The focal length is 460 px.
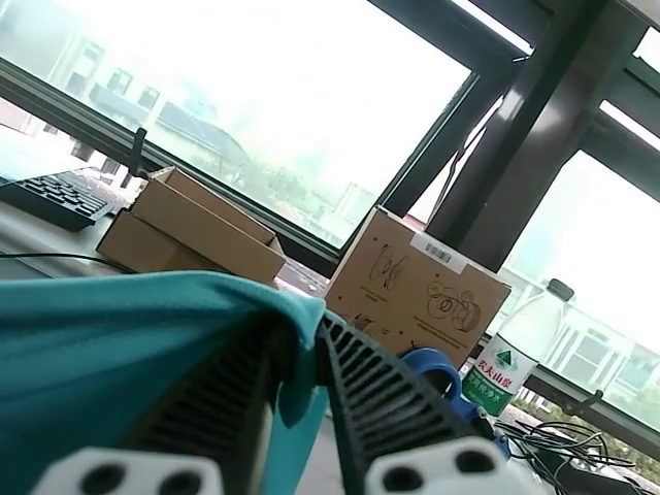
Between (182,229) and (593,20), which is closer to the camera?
(182,229)

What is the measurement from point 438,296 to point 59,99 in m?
0.746

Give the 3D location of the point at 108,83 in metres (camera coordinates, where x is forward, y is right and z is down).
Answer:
(0.849, -0.430, -0.300)

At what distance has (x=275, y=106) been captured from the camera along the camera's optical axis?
864 millimetres

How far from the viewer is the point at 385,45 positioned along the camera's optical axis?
0.856 meters

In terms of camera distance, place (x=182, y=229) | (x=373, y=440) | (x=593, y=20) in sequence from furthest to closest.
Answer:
1. (x=593, y=20)
2. (x=182, y=229)
3. (x=373, y=440)

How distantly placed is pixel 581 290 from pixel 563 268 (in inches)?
2.28

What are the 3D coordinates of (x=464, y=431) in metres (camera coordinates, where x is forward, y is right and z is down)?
(0.085, 0.022, 0.033)

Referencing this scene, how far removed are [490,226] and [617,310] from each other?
414 mm

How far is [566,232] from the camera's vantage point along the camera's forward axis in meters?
0.886

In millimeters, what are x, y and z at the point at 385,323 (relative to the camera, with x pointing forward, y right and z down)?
(584, 50, 95)

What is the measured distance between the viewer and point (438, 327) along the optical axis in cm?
57.8

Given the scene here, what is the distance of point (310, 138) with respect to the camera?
2.874 ft

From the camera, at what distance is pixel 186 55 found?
84.4 centimetres

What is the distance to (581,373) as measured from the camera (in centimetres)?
94.0

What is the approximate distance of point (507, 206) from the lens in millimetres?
702

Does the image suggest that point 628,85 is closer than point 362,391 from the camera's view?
No

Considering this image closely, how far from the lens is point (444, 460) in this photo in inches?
3.00

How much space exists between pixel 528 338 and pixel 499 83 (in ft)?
1.448

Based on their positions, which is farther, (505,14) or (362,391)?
(505,14)

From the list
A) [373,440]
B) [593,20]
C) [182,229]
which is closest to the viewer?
[373,440]

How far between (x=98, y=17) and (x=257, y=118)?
1.069ft

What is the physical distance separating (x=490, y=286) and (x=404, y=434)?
51.1cm
